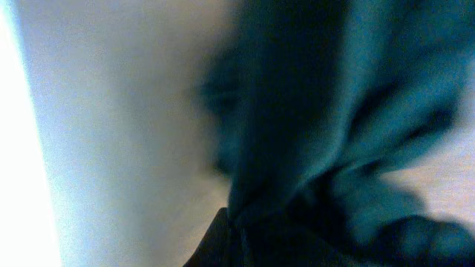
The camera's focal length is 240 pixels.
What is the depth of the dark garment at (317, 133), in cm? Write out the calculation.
Actual size ≈ 14.4 cm
Endpoints: (220, 133), (443, 133)
Size in pixels = 443 - 220 = 223 px
Depth = focal length × actual size / size in pixels = 240 × 14.4 / 223 = 15.5 cm
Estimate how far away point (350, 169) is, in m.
0.158
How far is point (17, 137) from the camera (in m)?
0.458
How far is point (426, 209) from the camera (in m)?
0.146
